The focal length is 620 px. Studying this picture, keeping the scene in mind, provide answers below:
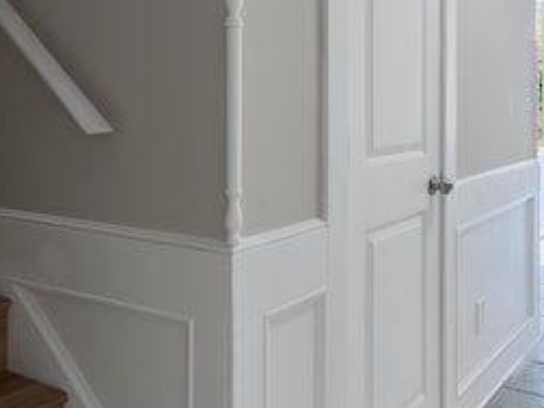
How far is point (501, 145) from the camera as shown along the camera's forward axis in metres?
2.51

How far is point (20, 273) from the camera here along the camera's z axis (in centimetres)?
180

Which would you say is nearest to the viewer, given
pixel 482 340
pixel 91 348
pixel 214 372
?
pixel 214 372

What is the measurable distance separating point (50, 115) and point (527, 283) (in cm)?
221

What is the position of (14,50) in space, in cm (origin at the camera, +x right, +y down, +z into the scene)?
(-66, -41, 174)

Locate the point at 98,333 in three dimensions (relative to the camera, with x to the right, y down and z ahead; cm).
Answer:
(-39, 29, 161)

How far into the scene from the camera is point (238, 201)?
1.29 metres

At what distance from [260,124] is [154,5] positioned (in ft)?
1.15

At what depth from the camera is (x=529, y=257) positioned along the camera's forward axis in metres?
2.84

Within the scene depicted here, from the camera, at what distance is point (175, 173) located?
4.57 ft

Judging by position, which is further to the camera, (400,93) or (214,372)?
(400,93)

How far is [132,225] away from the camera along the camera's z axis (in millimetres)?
1497

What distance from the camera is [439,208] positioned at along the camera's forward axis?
2.06 meters

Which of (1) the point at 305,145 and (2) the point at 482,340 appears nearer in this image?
(1) the point at 305,145

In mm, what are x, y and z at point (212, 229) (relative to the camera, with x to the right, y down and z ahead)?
(-111, 47, 1339)

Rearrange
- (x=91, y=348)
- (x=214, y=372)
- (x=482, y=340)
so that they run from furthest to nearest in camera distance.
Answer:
(x=482, y=340)
(x=91, y=348)
(x=214, y=372)

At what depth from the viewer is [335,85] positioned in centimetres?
150

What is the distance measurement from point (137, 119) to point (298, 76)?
37 centimetres

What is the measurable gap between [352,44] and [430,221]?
0.72m

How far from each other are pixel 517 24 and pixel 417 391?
5.40ft

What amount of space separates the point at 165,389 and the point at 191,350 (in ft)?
0.44

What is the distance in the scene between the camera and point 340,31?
1510mm
